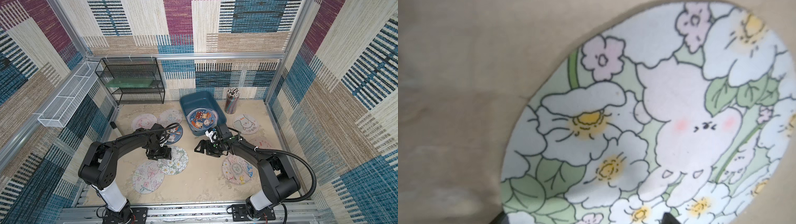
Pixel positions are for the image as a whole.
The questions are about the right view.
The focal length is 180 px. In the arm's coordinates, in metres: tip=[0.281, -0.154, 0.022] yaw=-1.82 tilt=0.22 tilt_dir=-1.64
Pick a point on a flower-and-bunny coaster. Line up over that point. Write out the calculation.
Flower-and-bunny coaster: pixel (647, 138)
Spot straight below the gripper: (590, 213)
Error right in the picture ~ 0.028 m
Error up in the picture ~ 0.043 m
Picture right, in the arm's axes = (cos(yaw), sin(yaw)) = (cos(-1.82), sin(-1.82)) = (-0.247, -0.969)
Picture up, in the arm's axes = (-sin(yaw), cos(yaw)) = (0.969, -0.247)
Move = error right * picture right + error up * picture up = 0.028 * (-0.247, -0.969) + 0.043 * (0.969, -0.247) = (0.035, -0.038) m
Goal = tip + move = (0.281, -0.154) + (0.035, -0.038) = (0.316, -0.192) m
Length of the move = sqrt(0.035**2 + (-0.038)**2) = 0.052 m
Lined up to begin with (within 0.02 m)? 0.052 >= 0.02, so no
